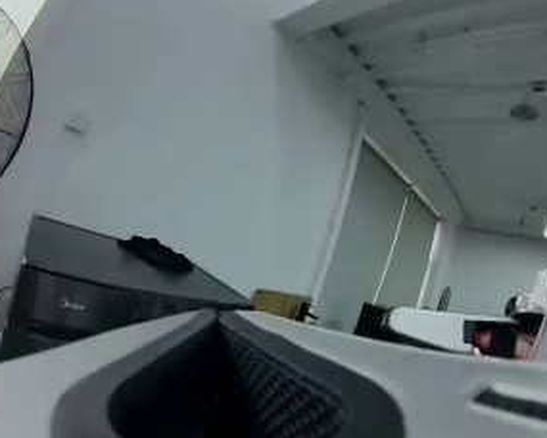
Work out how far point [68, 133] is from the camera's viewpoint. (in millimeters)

Looks like 996 mm.

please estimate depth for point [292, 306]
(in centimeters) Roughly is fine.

Around 214 cm.

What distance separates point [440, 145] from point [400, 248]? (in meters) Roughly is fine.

roughly 1.46 m

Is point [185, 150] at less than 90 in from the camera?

Yes

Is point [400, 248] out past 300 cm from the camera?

Yes

